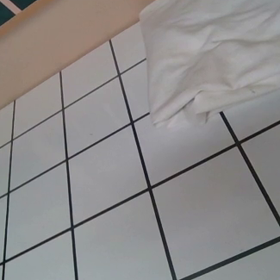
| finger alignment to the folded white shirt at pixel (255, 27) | Right 11.1 centimeters, up 2.0 centimeters |
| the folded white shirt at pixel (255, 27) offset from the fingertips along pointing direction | 32.0 centimeters |
